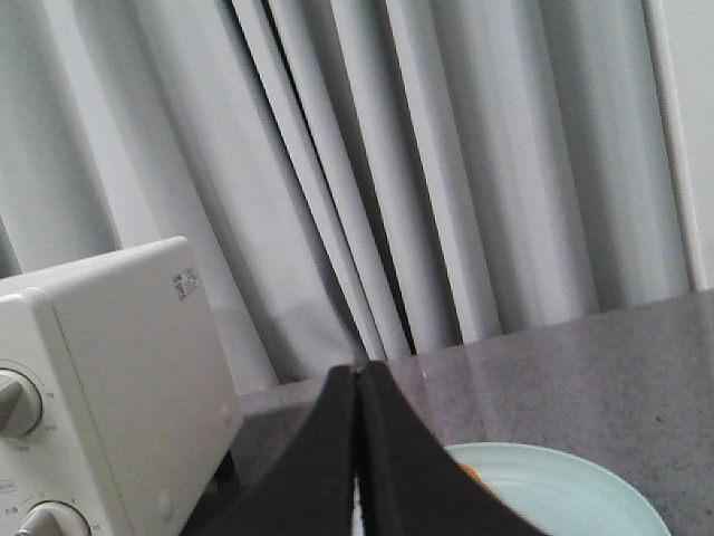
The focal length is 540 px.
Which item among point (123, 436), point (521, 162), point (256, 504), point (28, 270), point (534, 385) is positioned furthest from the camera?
point (28, 270)

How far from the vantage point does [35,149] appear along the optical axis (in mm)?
660

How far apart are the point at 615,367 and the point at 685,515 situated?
0.197m

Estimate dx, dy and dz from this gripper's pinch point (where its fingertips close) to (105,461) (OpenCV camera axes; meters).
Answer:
(-0.135, 0.076, 0.171)

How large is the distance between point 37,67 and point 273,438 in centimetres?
52.7

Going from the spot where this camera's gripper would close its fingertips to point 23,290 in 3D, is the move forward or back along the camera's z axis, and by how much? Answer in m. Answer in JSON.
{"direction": "forward", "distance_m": 0.152}

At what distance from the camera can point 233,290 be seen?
67.4 centimetres

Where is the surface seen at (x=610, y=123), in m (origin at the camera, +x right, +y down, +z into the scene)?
(0.270, -0.144, 0.595)

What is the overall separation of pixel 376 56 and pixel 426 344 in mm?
328

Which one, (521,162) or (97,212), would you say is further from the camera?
(97,212)

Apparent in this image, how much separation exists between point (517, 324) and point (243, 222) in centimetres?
34.9

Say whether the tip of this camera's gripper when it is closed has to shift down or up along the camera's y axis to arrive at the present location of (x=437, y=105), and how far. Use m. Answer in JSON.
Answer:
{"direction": "up", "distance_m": 0.197}

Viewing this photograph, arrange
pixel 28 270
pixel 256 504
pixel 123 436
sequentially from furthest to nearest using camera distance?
pixel 28 270 > pixel 123 436 > pixel 256 504

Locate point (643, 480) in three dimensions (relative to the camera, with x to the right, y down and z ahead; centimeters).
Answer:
(16.9, 13.4, 33.0)

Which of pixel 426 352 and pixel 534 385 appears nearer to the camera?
pixel 534 385

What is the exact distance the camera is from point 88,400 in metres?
0.285

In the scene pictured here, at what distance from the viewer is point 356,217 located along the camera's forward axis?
2.048ft

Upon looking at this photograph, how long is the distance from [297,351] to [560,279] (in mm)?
327

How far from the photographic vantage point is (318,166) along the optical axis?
627 mm

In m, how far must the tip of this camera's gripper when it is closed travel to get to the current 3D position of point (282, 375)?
0.602

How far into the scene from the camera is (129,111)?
0.621 m

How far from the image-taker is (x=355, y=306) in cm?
64.1

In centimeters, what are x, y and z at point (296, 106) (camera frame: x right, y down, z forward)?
(-7.4, -16.9, 61.9)

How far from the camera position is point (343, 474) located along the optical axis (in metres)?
0.073

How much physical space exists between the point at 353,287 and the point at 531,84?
0.971 ft

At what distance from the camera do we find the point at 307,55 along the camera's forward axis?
0.601 meters

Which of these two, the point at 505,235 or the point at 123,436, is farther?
the point at 505,235
